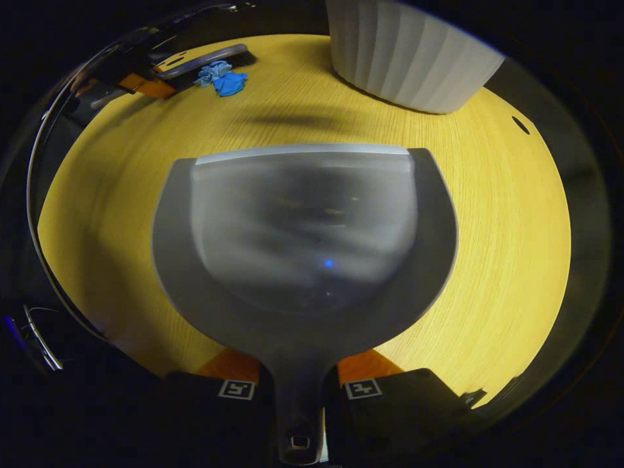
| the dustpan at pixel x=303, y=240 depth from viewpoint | 13.9 centimeters. |
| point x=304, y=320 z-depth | 12.5 centimeters. |
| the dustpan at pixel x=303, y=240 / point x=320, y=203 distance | 3.2 centimeters. |
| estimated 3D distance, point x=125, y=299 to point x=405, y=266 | 24.4 centimeters. |
